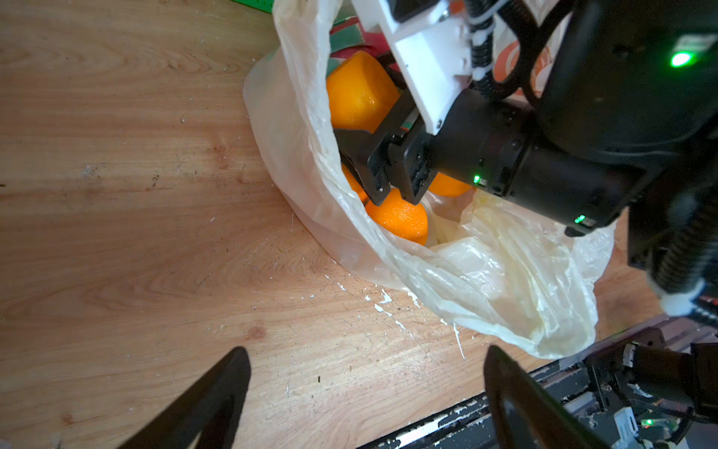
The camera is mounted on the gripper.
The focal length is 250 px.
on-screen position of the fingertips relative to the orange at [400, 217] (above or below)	Below
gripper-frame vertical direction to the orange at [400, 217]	Down
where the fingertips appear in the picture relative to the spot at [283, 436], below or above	Above
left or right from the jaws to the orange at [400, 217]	Right
